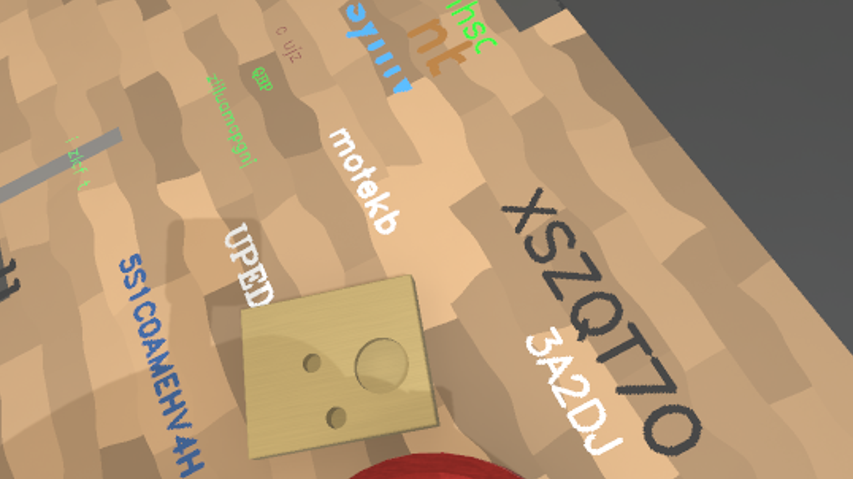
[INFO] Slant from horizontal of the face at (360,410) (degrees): 0
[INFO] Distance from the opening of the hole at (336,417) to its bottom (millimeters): 7
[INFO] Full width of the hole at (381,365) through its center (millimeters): 22
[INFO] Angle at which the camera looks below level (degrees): 67
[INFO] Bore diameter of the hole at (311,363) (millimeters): 8
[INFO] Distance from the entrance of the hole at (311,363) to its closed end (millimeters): 5
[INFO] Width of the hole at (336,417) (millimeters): 8
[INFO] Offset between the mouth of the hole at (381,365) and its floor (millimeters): 5
